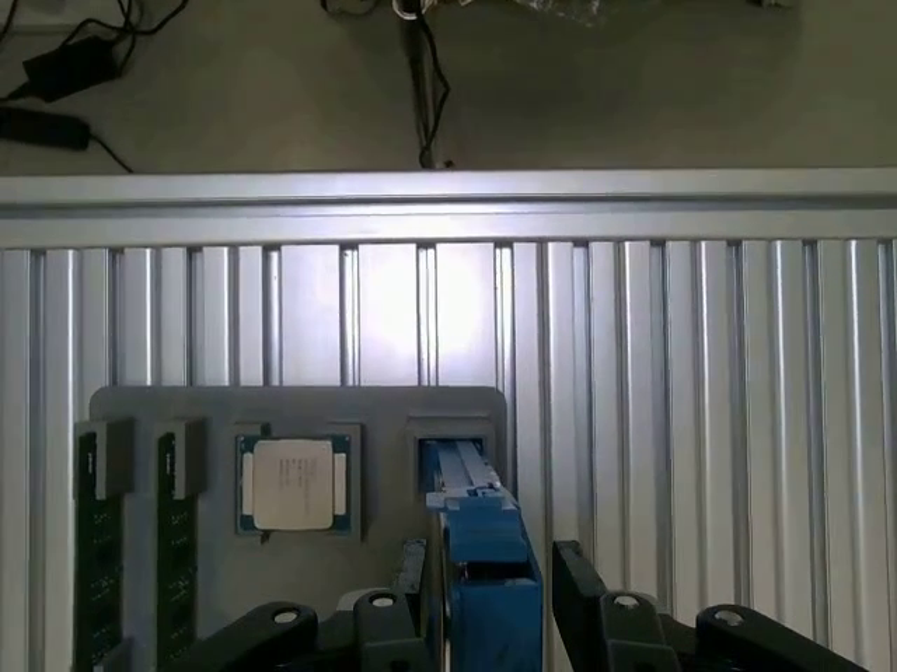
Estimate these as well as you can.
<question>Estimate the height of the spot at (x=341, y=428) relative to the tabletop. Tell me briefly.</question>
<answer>Its height is 1.8 cm.</answer>
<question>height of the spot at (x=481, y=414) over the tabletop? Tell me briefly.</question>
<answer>Its height is 1.5 cm.</answer>
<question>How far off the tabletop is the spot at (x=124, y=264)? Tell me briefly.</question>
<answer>Its height is 0.0 cm.</answer>
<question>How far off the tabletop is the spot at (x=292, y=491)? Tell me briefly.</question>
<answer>Its height is 2.7 cm.</answer>
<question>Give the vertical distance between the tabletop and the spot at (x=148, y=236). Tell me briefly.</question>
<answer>It's 0.0 cm up.</answer>
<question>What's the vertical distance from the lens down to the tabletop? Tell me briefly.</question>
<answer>It's 27.9 cm up.</answer>
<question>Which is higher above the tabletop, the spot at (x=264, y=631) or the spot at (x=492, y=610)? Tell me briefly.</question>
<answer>The spot at (x=264, y=631) is higher.</answer>
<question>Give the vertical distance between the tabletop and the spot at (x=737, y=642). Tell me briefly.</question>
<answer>Its height is 19.0 cm.</answer>
